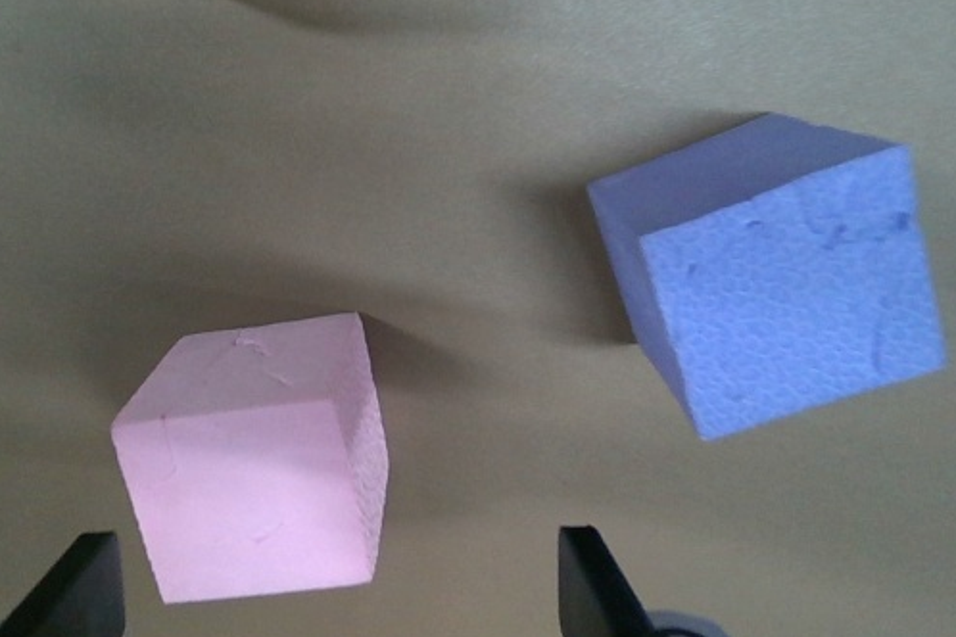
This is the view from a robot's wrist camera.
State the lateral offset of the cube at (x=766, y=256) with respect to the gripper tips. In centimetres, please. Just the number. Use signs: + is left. -9.9
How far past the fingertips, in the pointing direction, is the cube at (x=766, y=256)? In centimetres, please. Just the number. 1.5
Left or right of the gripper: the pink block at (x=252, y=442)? left
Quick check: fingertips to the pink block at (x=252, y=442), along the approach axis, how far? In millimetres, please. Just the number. 33
